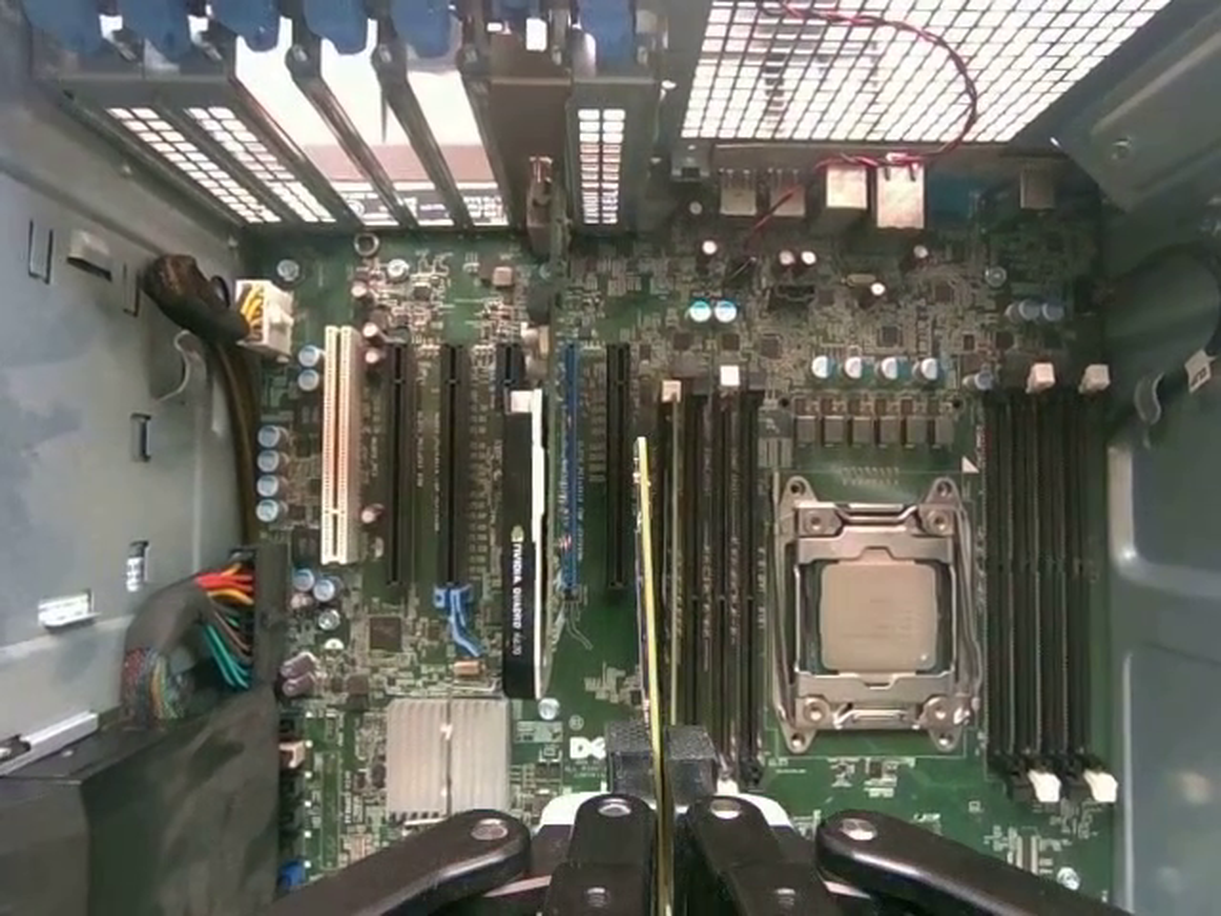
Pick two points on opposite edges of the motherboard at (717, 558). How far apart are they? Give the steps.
True span ≈ 30.1 cm
Opposite edges: (297, 565), (1096, 553)
Span in the image = √((1096 - 297)² + (565 - 553)²) = 799 px
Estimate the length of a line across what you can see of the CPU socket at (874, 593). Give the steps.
True span ≈ 8.4 cm
Opposite edges: (874, 504), (874, 729)
Span in the image = 729 - 504 = 225 px
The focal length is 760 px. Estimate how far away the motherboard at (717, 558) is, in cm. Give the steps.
Distance from the camera = focal length × true span / span in the image = 760 × 30.1 / 799 = 28.6 cm
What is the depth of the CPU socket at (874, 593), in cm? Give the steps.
Distance from the camera = focal length × true span / span in the image = 760 × 8.4 / 225 = 28.4 cm
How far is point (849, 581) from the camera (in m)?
0.278
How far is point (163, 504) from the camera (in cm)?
23.6
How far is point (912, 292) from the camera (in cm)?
28.9
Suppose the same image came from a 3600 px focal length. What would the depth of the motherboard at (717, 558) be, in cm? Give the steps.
Distance from the camera = focal length × true span / span in the image = 3600 × 30.1 / 799 = 135.6 cm
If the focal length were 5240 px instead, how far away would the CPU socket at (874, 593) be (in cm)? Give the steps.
Distance from the camera = focal length × true span / span in the image = 5240 × 8.4 / 225 = 195.6 cm
